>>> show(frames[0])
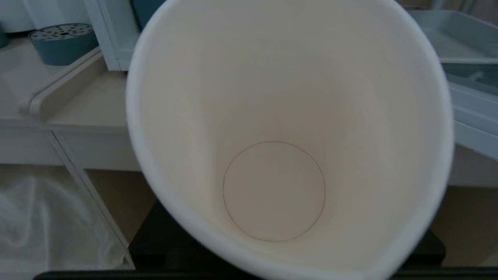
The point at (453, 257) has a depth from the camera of 25.1 inches.
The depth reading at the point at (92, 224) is 26.8 inches.
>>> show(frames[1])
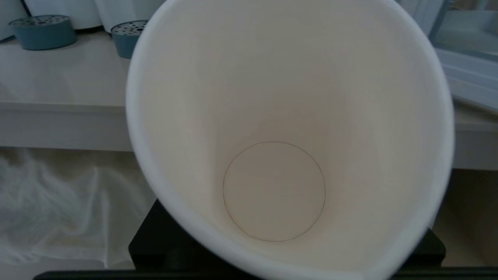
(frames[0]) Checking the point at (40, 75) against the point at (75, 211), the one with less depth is the point at (40, 75).
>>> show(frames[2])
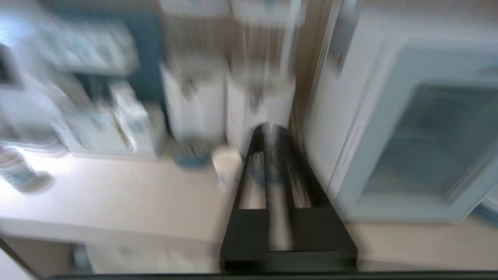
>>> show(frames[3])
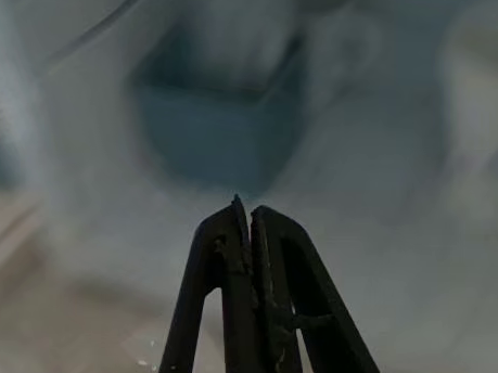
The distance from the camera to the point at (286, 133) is 18.2 inches.
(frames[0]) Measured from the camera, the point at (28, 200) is 25.5 inches away.
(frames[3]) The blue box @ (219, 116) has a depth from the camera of 16.0 inches.
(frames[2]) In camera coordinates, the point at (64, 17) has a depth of 27.6 inches.
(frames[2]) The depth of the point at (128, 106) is 28.7 inches.
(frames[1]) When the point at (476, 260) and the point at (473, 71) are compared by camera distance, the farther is the point at (476, 260).
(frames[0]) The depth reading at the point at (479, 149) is 10.8 inches.
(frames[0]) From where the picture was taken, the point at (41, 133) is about 15.1 inches away.
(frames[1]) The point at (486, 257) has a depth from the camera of 27.5 inches.
